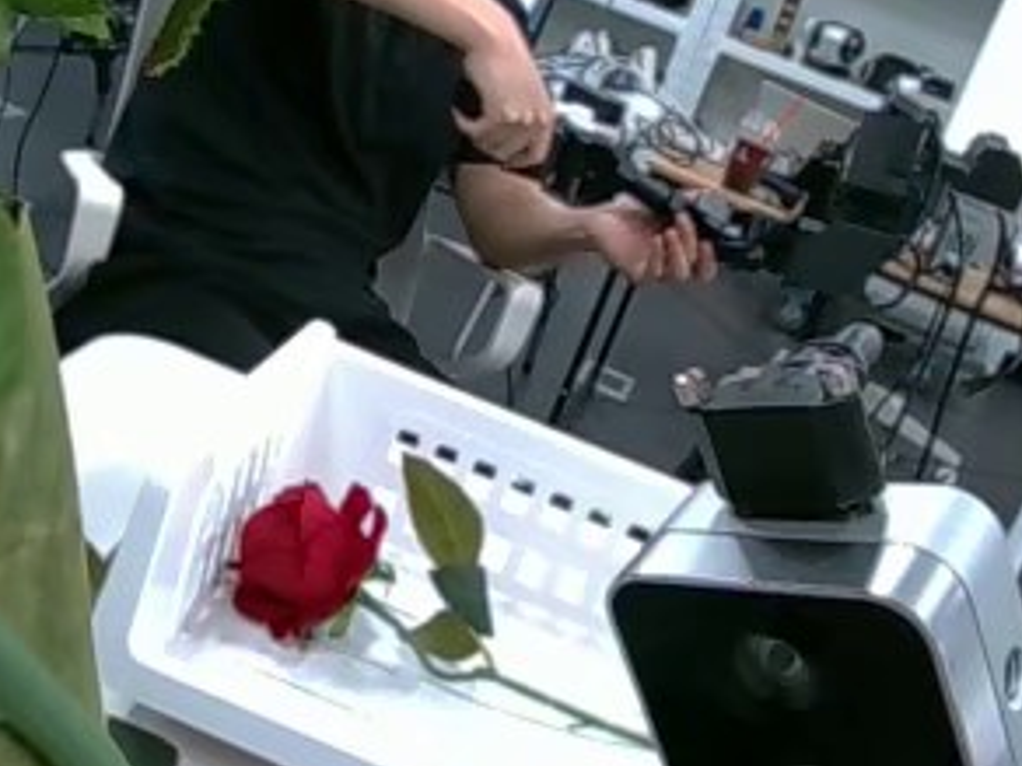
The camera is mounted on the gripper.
Does the red flower at column 295, row 561 measure wider than 200 millimetres across?
Options: No | Yes

No

Distance of the broad leaf at column 446, row 522 from the lens?
Options: 2778 millimetres | 710 millimetres | 1404 millimetres

710 millimetres

Give me the range from the camera to the red flower at column 295, row 561.
Options: 1098 millimetres | 448 millimetres | 701 millimetres

701 millimetres

How far is the broad leaf at column 446, row 522 from the red flower at column 295, row 561?
Options: 47 millimetres | 79 millimetres

79 millimetres

